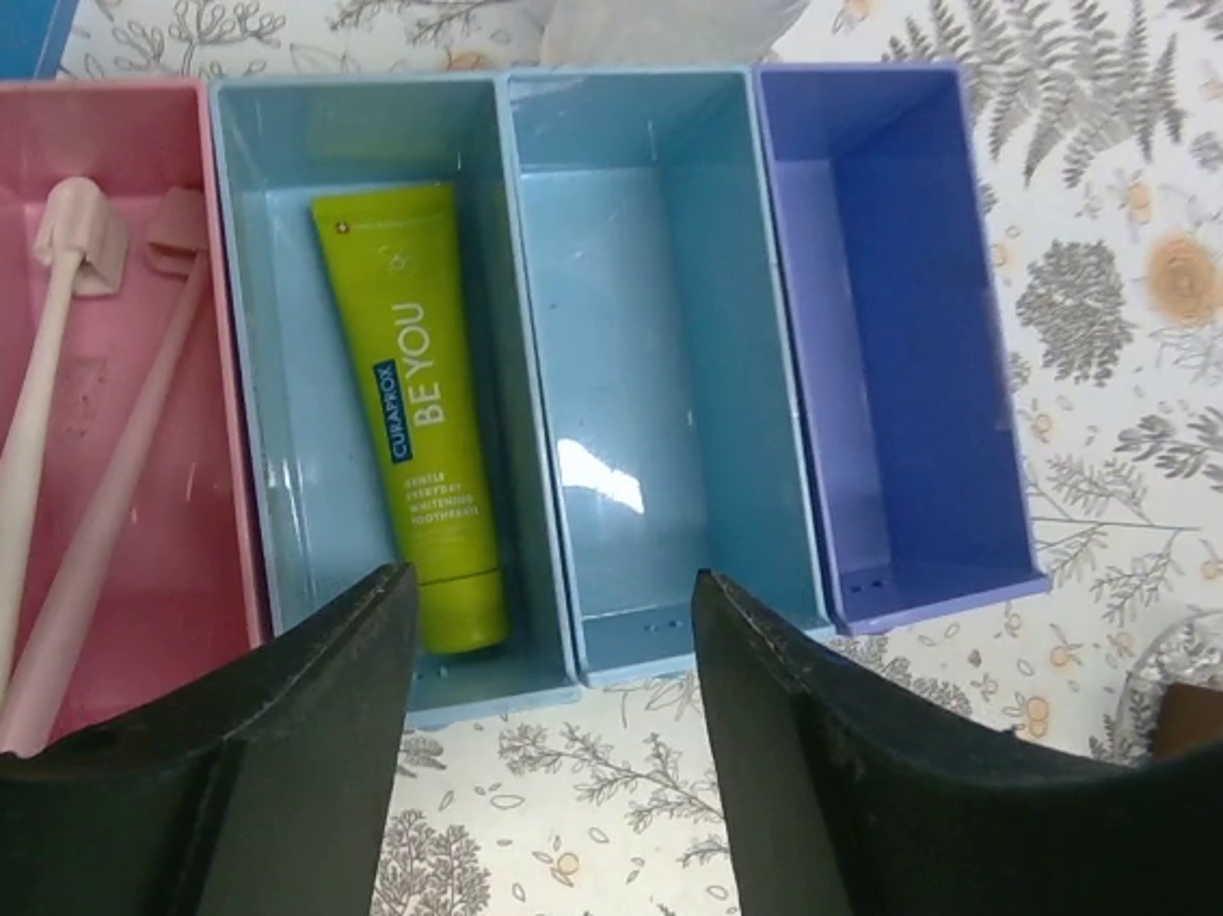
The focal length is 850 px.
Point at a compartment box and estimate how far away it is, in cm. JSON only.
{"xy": [874, 186], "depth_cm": 30.5}
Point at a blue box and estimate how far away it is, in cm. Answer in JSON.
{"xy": [653, 279], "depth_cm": 30.8}
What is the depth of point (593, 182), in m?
0.304
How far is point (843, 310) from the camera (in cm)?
32.5
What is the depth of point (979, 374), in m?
0.273
